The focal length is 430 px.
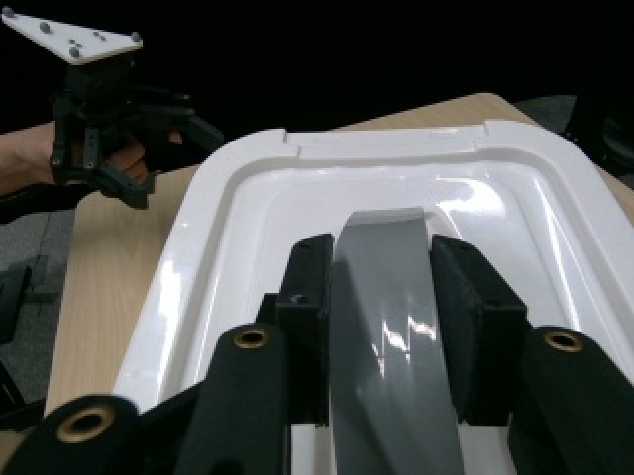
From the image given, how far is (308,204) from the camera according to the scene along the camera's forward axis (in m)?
0.18

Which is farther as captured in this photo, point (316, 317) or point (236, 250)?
point (236, 250)

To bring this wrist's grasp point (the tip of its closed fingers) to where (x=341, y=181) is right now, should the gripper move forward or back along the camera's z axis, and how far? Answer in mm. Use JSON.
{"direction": "forward", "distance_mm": 77}

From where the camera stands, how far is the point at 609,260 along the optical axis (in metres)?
0.13

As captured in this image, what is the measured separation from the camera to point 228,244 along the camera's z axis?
17.4 cm

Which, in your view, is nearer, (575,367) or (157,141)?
(575,367)

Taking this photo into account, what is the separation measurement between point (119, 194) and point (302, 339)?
1.015ft

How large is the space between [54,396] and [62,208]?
123.8 centimetres

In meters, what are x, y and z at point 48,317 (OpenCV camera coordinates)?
(-0.797, 0.239, 1.311)

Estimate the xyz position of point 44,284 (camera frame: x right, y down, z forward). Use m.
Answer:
(-0.882, 0.151, 1.430)

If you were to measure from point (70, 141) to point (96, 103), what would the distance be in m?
0.04

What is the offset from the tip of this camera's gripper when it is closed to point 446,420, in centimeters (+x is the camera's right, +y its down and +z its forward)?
(0.9, 2.4, -3.6)

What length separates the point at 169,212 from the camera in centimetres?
51.8

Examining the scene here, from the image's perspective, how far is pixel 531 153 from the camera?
18.0 centimetres

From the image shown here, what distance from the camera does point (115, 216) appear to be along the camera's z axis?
525 millimetres

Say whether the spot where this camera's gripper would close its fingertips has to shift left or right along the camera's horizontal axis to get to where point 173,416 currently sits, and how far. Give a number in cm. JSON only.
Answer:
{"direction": "left", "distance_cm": 3.6}

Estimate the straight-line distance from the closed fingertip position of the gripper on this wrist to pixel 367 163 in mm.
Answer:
88

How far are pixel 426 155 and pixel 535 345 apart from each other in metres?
0.13

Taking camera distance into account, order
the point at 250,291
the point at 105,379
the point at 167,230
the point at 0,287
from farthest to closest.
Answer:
the point at 0,287 > the point at 167,230 > the point at 105,379 > the point at 250,291

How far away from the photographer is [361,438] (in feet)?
0.24

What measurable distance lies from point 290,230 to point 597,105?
5.420 feet

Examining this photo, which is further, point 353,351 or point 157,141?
point 157,141

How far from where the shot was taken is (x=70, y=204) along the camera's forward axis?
1417 mm

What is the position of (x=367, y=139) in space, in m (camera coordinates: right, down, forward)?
(0.023, -0.045, 0.196)

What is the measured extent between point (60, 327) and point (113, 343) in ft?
0.21

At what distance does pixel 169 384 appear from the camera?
4.56 inches

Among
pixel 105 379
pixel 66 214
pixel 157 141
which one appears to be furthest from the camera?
pixel 66 214
